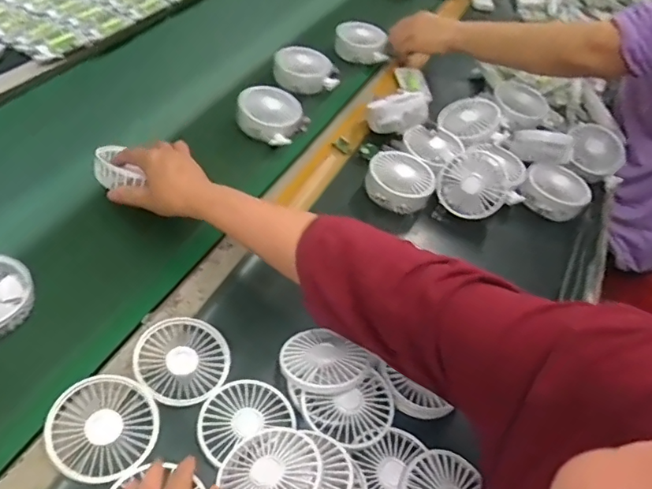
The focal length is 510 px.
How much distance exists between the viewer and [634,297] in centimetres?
106.0

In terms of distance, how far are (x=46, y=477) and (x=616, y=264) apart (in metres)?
1.00

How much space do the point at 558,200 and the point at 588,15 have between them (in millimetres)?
650

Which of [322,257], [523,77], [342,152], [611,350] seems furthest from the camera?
[523,77]

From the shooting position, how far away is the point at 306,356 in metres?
0.50

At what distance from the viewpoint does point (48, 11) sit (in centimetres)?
84.8

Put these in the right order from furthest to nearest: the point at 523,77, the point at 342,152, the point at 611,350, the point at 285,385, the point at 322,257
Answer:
the point at 523,77 > the point at 342,152 > the point at 285,385 > the point at 322,257 > the point at 611,350

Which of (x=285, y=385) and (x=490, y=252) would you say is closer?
(x=285, y=385)

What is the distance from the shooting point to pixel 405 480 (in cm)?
44.7

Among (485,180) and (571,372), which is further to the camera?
(485,180)

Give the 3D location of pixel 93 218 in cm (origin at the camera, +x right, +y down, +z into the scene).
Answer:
(-30.8, -3.5, 66.6)

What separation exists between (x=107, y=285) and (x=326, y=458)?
1.380 ft

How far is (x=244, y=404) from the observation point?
18.69 inches

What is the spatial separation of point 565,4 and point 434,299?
105.3 centimetres

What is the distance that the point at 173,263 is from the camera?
701 mm

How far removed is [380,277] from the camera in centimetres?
40.8

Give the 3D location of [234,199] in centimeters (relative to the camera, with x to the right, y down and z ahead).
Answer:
(-9.3, -4.6, 51.8)

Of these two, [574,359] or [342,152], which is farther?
[342,152]

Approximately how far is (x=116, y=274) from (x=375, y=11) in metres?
0.87

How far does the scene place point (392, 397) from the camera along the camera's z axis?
0.50m

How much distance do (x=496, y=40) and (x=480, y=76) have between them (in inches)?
3.64

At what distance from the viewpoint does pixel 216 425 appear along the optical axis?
1.485 ft

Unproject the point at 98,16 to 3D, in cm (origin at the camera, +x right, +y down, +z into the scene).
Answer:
(-37.9, -37.8, 85.1)
